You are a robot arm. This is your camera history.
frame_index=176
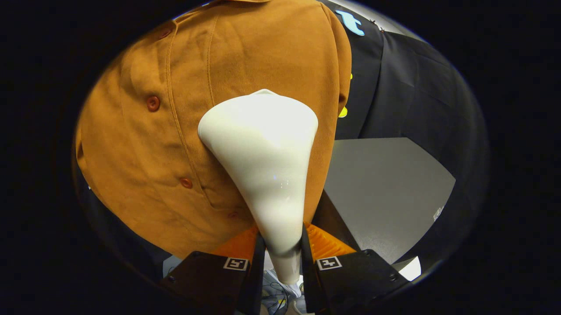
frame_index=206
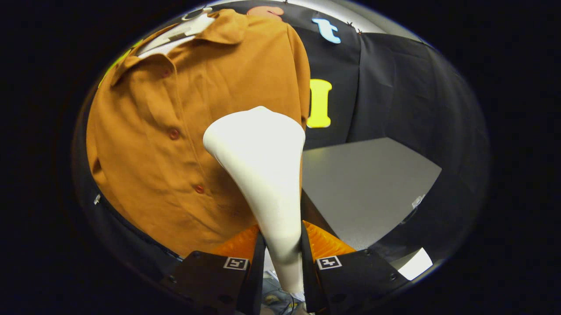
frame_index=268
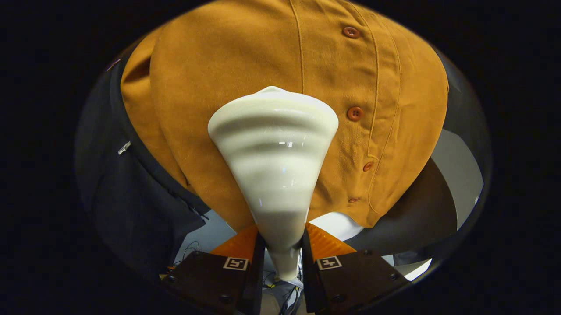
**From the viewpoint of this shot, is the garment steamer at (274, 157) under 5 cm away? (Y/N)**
N

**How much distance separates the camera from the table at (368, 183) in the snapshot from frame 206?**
The scene depth at the table at (368, 183) in the snapshot from frame 206 is 27.0 cm.

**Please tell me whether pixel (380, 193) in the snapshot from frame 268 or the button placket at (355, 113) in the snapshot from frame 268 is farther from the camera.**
Between pixel (380, 193) in the snapshot from frame 268 and the button placket at (355, 113) in the snapshot from frame 268, the object deeper in the scene is pixel (380, 193) in the snapshot from frame 268.

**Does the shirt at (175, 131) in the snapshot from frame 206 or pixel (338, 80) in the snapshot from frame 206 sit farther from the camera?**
For the shirt at (175, 131) in the snapshot from frame 206 versus pixel (338, 80) in the snapshot from frame 206, the deeper object is pixel (338, 80) in the snapshot from frame 206.

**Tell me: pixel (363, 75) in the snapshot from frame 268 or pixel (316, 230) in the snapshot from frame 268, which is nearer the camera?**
Measured from the camera, the closer of pixel (363, 75) in the snapshot from frame 268 and pixel (316, 230) in the snapshot from frame 268 is pixel (363, 75) in the snapshot from frame 268.

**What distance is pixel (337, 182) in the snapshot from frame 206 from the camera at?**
The estimated depth of pixel (337, 182) in the snapshot from frame 206 from the camera is 28.2 cm.

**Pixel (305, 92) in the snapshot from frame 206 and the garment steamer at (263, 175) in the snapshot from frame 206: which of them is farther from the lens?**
Between the garment steamer at (263, 175) in the snapshot from frame 206 and pixel (305, 92) in the snapshot from frame 206, the one that lies farther from the camera is pixel (305, 92) in the snapshot from frame 206.

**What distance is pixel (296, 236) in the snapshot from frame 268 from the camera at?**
From where the picture was taken, pixel (296, 236) in the snapshot from frame 268 is about 10.9 cm away.

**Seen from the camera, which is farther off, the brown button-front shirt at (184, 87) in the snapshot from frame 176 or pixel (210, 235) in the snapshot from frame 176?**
Of the two, the brown button-front shirt at (184, 87) in the snapshot from frame 176 and pixel (210, 235) in the snapshot from frame 176, the farther is pixel (210, 235) in the snapshot from frame 176.

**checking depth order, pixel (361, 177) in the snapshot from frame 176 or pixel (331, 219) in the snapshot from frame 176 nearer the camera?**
In the depth comparison of pixel (361, 177) in the snapshot from frame 176 and pixel (331, 219) in the snapshot from frame 176, the closer one is pixel (331, 219) in the snapshot from frame 176.

